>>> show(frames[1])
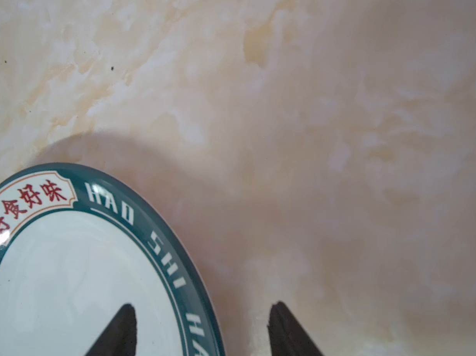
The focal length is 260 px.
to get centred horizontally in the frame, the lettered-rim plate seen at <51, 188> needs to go right.
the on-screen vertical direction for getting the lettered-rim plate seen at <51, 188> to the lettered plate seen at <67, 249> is down
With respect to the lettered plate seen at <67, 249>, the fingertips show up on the right side of the frame.
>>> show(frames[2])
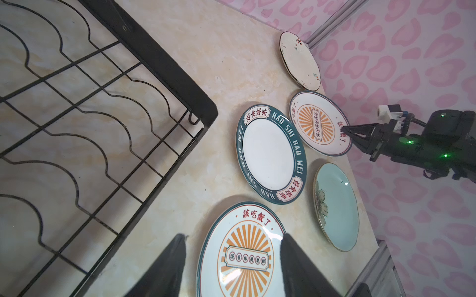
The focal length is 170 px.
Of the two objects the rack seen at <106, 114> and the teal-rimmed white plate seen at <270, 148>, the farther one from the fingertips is the teal-rimmed white plate.
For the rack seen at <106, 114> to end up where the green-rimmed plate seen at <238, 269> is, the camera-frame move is 156 millimetres right, 211 millimetres down and 63 millimetres forward.
